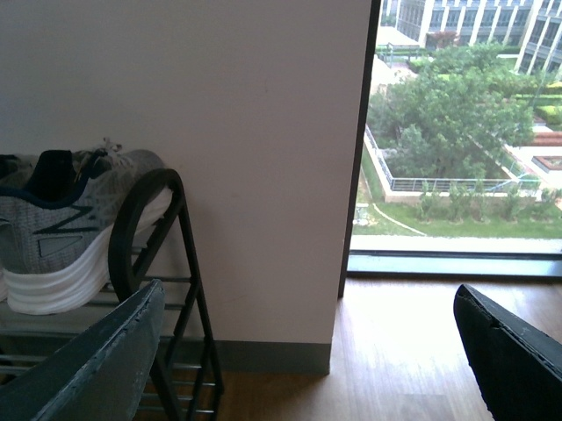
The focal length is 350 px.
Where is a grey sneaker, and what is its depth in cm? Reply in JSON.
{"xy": [57, 219], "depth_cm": 29.8}
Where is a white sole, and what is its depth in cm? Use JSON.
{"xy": [59, 291], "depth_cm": 30.3}
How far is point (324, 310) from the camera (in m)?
0.686
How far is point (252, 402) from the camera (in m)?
0.773
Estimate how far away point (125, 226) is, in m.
0.315
